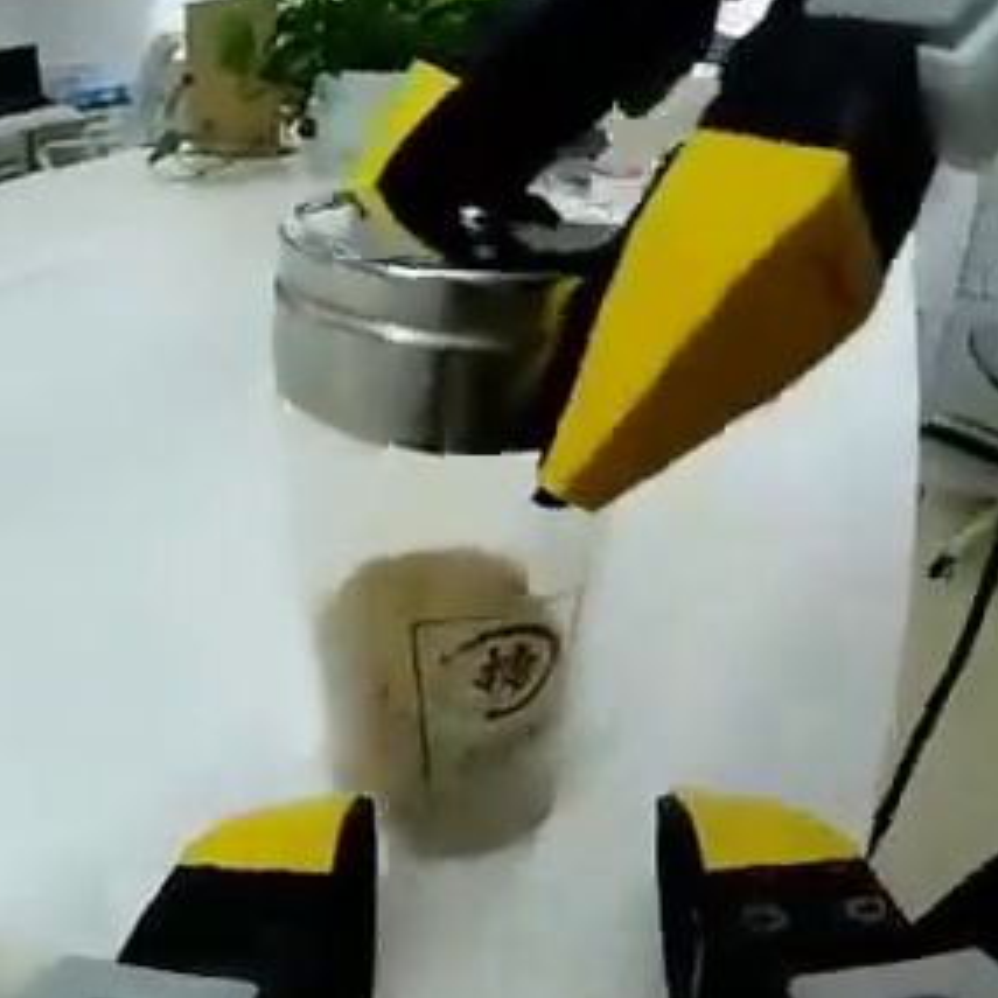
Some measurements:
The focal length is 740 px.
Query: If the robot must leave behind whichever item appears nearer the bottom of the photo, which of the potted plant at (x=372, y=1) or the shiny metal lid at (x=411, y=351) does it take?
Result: The potted plant.
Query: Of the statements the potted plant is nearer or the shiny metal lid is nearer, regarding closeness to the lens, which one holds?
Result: The shiny metal lid is nearer.
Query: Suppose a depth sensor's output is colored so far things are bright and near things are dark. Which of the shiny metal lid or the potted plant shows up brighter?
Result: The potted plant.
